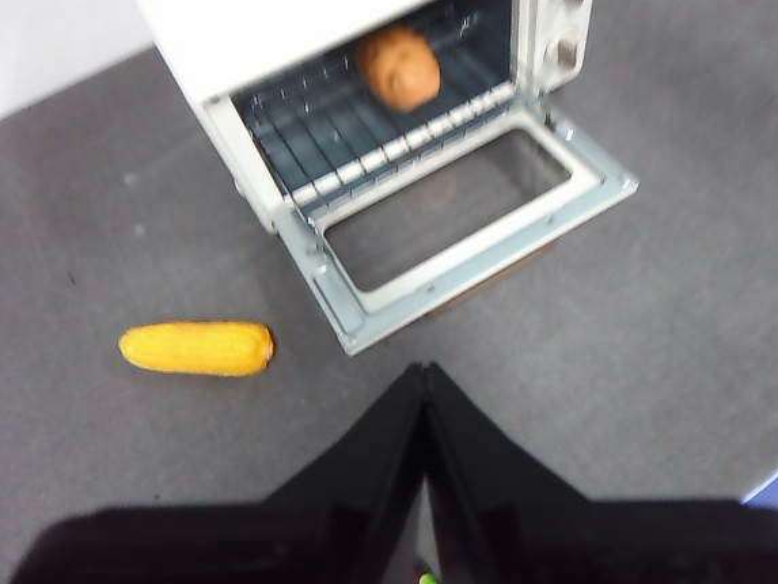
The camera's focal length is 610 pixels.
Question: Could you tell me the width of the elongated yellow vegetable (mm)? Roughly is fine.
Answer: around 42 millimeters

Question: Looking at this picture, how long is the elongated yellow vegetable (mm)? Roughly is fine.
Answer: around 134 millimeters

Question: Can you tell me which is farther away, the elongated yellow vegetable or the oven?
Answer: the oven

